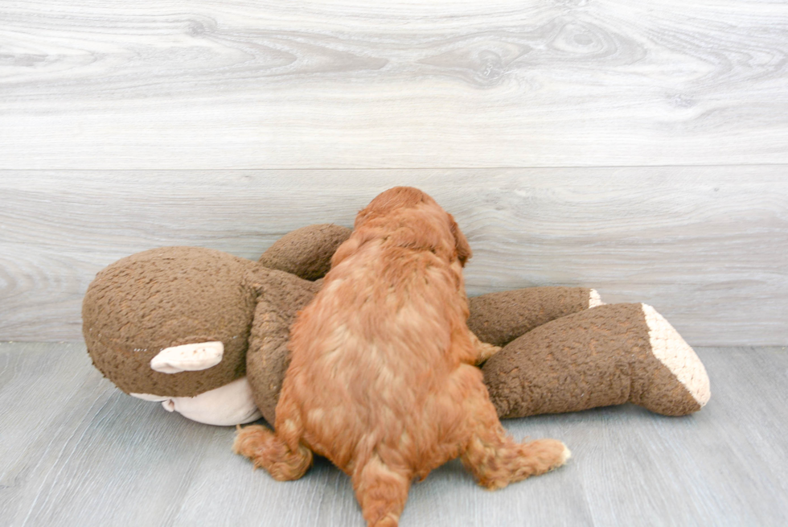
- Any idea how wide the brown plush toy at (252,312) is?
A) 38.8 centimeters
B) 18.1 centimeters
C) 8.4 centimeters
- B
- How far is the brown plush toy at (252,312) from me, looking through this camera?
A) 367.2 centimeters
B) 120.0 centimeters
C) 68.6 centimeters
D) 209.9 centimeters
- C
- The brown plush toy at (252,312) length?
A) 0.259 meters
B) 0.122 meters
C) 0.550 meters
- C
